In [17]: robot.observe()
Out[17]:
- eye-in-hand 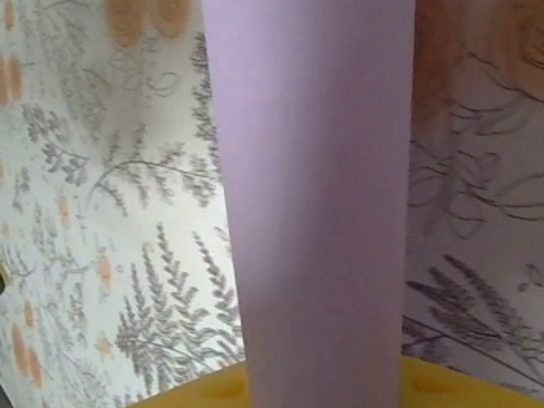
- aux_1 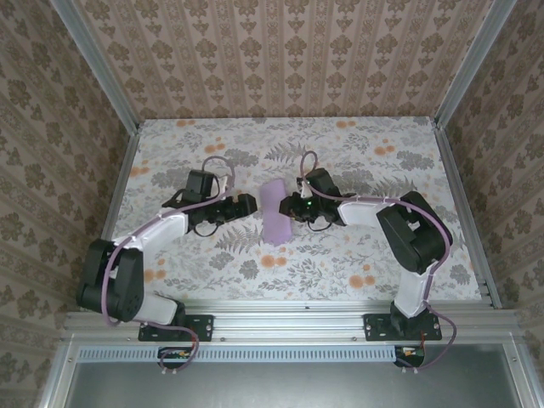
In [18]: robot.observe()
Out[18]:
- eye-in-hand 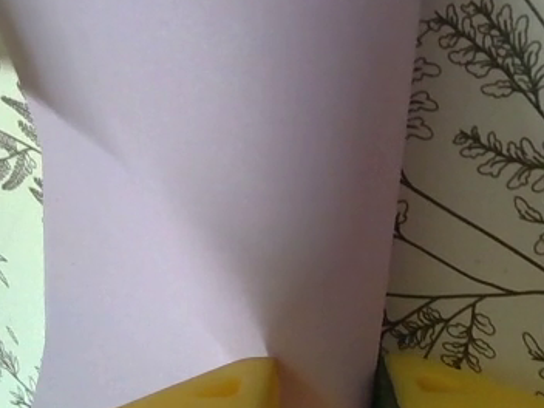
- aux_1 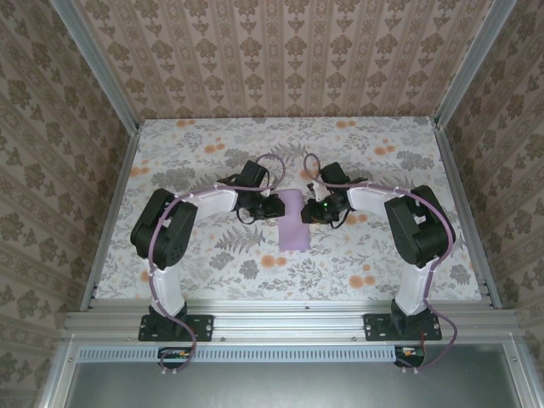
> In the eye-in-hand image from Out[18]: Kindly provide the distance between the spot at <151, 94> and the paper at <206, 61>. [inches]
0.6 inches
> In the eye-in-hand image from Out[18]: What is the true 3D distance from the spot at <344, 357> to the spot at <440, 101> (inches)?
1.7 inches
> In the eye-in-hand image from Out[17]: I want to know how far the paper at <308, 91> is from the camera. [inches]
Maybe 2.1 inches.
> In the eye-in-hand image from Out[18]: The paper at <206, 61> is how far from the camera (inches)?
Maybe 3.9 inches.
